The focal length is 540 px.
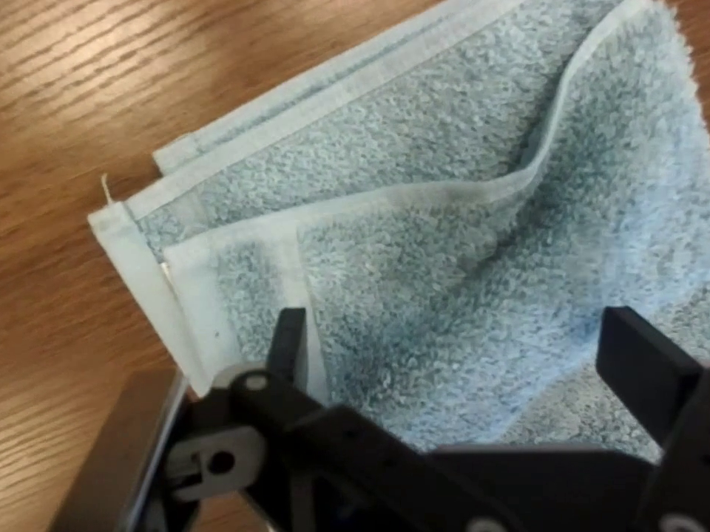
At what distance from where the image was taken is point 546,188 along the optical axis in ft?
0.606

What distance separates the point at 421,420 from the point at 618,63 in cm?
13.6

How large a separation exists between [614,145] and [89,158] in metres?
0.174

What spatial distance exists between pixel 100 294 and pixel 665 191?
0.198 meters

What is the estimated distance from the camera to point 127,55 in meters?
0.175

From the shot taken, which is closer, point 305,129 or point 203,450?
point 203,450

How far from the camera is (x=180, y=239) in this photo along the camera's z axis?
18.8cm

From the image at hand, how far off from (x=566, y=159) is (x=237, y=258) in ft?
0.384

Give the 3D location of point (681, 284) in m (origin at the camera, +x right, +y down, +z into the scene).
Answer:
(0.117, 0.007, 0.192)

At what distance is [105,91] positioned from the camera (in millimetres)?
178

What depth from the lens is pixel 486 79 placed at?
0.178m

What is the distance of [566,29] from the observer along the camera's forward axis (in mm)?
174

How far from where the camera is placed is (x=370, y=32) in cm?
17.7

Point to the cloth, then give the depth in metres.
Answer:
(424, 252), 0.191 metres

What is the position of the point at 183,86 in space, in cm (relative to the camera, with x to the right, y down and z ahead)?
(-5.6, -5.9, 17.8)

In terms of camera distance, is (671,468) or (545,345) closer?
(671,468)

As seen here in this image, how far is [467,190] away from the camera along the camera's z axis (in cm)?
18.6
